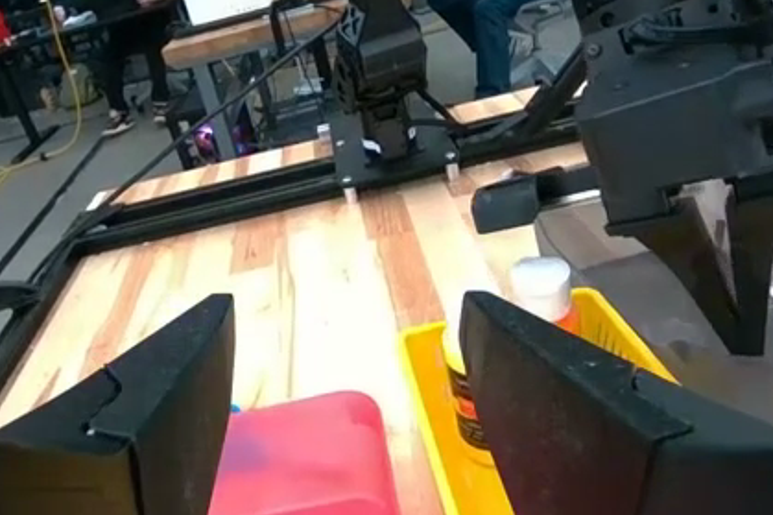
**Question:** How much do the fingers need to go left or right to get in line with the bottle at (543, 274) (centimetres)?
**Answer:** Approximately 10.2 cm right.

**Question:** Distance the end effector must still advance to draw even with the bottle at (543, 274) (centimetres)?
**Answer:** Close to 15.7 cm.

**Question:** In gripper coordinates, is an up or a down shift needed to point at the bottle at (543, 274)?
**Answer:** It's down.

